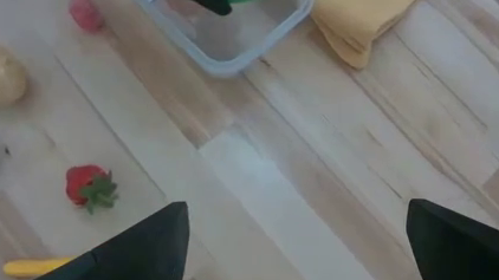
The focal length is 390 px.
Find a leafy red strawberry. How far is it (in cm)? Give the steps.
Pixel: (91, 188)
Edges: (66, 192), (116, 184)
Size in the image = √((116 - 66)² + (192 - 184)²) = 51 px
True size ≈ 3.7 cm
Depth = focal length · true size / size in the image = 390 · 3.7 / 51 = 28.3 cm
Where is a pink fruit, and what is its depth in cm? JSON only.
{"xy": [86, 15], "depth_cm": 33.9}
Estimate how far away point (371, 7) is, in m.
0.34
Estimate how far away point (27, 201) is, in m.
0.30
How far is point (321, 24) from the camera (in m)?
0.36
